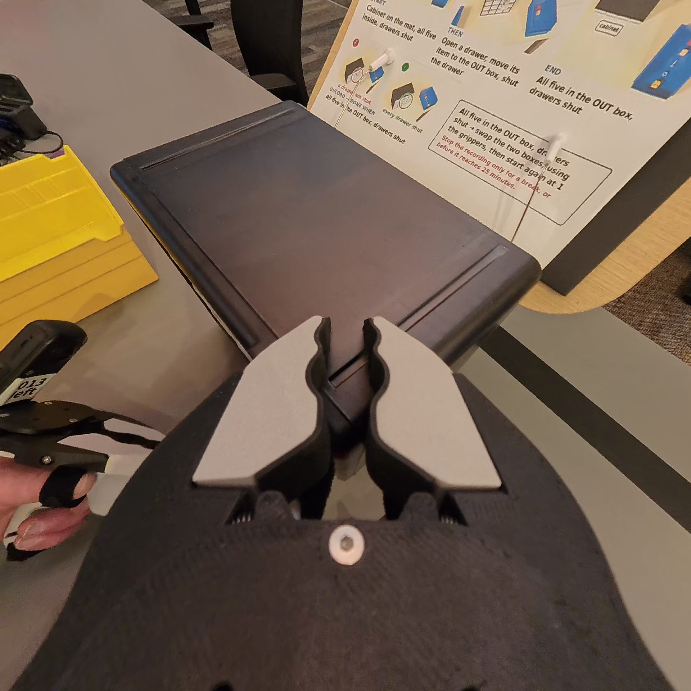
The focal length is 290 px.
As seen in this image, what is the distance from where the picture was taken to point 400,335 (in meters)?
0.112

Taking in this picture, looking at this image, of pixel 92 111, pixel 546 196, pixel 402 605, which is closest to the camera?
pixel 402 605

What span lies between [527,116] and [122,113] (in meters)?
0.867

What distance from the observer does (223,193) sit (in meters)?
0.192

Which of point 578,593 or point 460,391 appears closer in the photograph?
point 578,593

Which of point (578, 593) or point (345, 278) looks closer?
point (578, 593)

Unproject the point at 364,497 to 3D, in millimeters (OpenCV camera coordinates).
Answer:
(20, 158, 301)

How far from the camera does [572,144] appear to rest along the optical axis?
20.0cm

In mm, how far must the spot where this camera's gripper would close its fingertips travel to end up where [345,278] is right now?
32

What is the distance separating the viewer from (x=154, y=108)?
26.57 inches

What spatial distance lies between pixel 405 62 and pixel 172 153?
21.3 centimetres

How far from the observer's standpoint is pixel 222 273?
161mm

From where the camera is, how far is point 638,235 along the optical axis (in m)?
0.188

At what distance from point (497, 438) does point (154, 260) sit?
20.81 inches

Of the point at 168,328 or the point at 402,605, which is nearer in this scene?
the point at 402,605

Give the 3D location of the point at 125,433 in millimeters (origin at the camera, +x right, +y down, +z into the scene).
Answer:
(-209, 84, 276)

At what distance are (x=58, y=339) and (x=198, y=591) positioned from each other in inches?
11.60

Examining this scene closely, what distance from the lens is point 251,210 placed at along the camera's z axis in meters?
0.184

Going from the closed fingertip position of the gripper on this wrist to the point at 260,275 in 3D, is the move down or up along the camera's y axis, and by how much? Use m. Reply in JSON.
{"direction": "up", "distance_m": 0.029}

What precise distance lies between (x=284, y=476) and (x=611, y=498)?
0.396 metres

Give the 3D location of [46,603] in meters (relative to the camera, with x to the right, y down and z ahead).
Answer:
(-0.269, 0.231, 0.261)

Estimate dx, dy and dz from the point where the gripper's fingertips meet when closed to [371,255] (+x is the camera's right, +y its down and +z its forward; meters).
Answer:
(0.015, -0.042, 0.024)

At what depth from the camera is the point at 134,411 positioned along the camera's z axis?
0.342 m

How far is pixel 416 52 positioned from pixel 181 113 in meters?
0.662

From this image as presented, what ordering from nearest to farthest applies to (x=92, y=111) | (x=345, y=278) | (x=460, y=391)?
(x=460, y=391), (x=345, y=278), (x=92, y=111)

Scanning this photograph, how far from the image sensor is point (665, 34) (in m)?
0.172

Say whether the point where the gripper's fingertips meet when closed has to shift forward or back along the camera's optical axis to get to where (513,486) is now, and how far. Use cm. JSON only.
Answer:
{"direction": "back", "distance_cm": 8.1}
